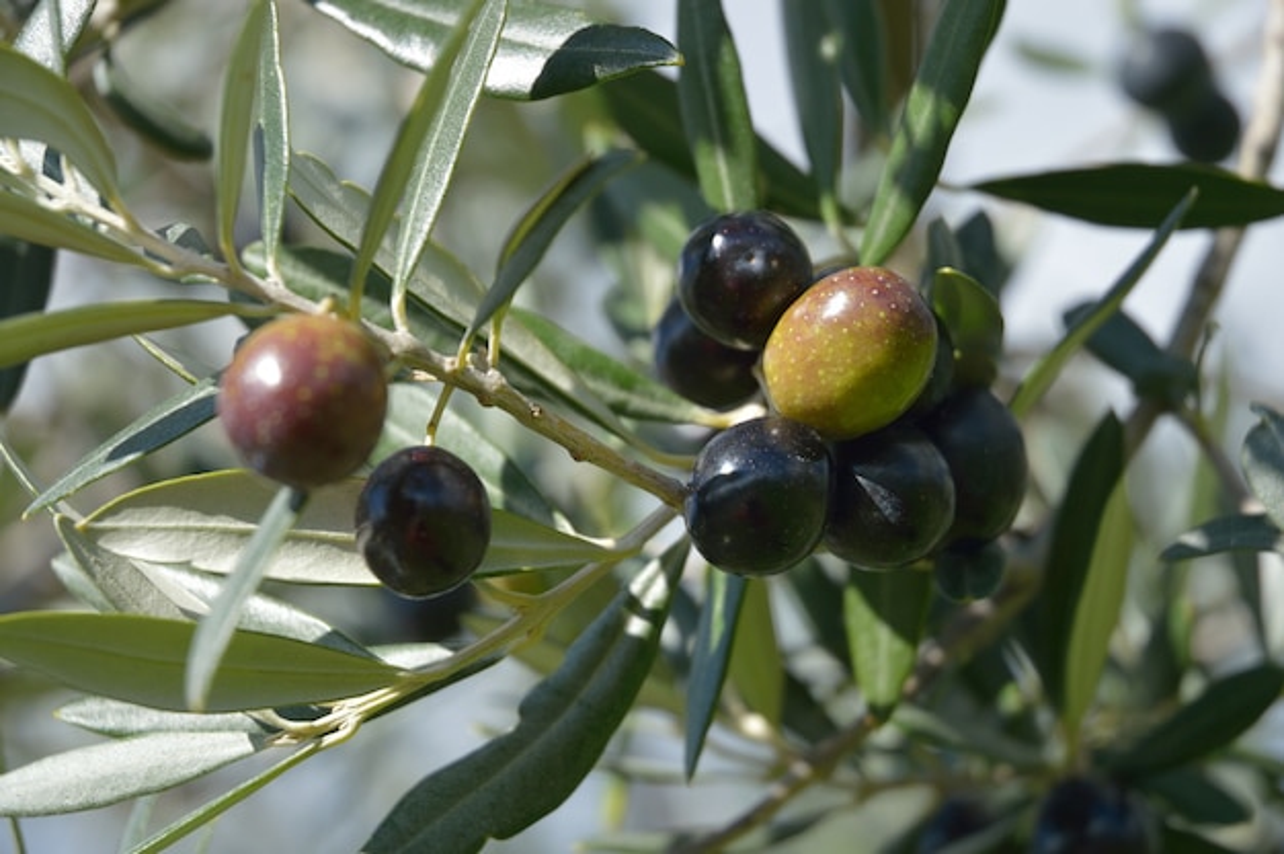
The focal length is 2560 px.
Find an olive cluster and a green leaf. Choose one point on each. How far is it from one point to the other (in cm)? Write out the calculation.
Olive cluster: pixel (841, 417), depth ≈ 29.8 cm
Green leaf: pixel (306, 549), depth ≈ 29.8 cm
Difference in the image plane ≈ 6.4 cm
Depth difference = 29.8 − 29.8 = 0.0 cm
Straight-line distance = √(difference in the image plane² + depth difference²) = √(6.4² + 0.0²) = 6.4 cm
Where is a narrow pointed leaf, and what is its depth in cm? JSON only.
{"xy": [1073, 555], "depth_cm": 37.3}
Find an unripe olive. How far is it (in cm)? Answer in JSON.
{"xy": [304, 399], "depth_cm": 24.9}
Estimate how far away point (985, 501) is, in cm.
31.6
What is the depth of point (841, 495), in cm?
30.2
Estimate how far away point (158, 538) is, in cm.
29.0
